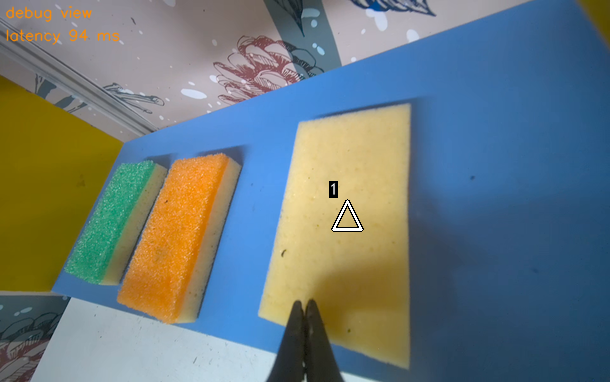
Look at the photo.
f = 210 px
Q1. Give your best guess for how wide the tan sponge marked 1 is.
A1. 7.2 cm.

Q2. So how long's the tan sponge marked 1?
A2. 12.0 cm.

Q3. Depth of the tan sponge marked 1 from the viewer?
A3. 11.5 cm.

